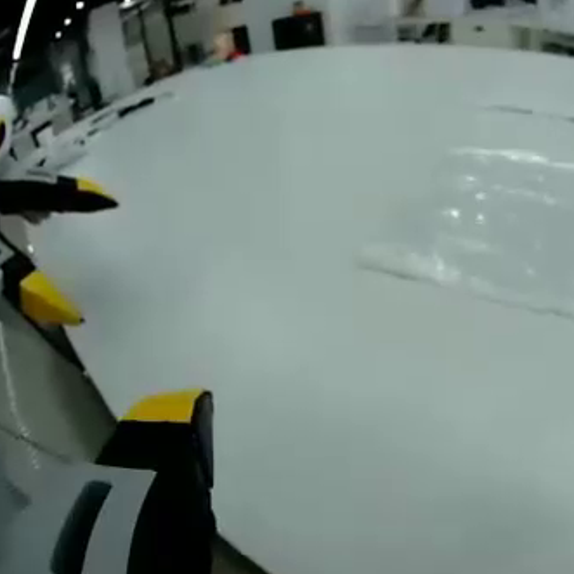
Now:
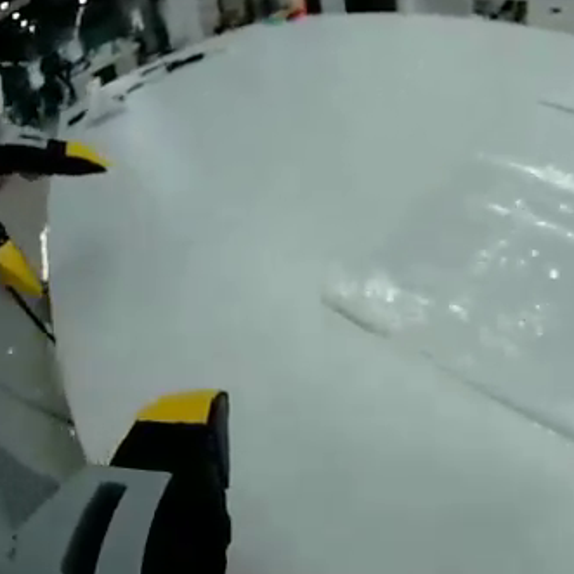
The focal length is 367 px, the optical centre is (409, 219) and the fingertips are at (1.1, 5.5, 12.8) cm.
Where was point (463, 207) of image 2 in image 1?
[437, 199]
